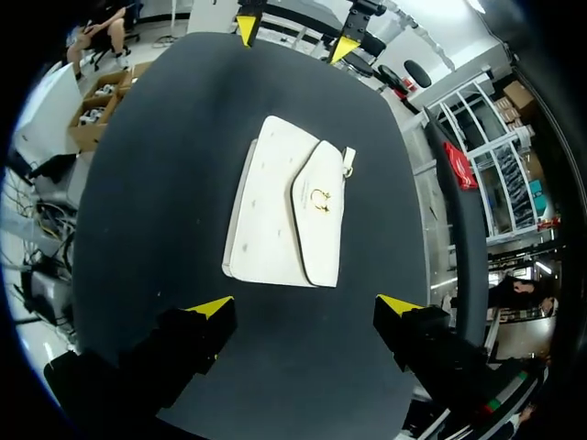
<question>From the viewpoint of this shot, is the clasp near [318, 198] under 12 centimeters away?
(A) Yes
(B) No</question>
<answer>(B)</answer>
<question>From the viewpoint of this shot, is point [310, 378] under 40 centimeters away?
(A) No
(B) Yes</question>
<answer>(B)</answer>
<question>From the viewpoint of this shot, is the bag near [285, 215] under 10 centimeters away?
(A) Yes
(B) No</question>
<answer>(B)</answer>
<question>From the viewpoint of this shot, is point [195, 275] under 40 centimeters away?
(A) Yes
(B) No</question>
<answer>(A)</answer>
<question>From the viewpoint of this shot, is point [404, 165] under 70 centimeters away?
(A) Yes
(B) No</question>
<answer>(A)</answer>
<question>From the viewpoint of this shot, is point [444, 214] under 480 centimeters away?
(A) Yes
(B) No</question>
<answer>(A)</answer>
